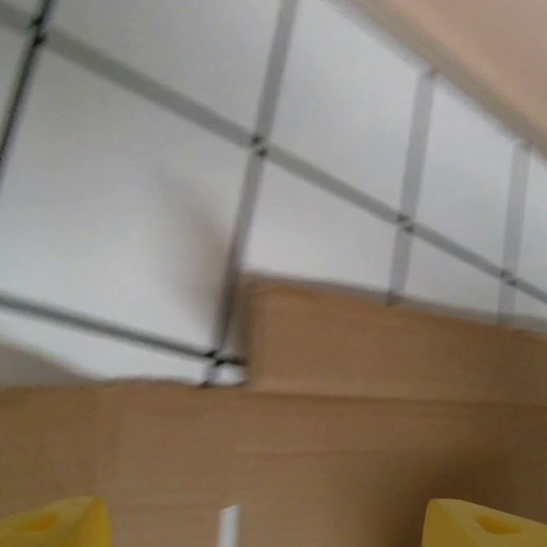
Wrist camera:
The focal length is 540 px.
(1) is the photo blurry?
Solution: Yes, quite blurry.
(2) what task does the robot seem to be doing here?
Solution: Can't tell for sure, but the open gripper may be moving toward or handling the cardboard.
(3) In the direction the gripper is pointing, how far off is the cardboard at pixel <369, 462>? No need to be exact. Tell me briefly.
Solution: Around 15 cm to go.
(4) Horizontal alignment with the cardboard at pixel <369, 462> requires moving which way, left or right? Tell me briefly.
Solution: Hmm, right.
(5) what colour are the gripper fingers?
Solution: The gripper fingers are yellow.
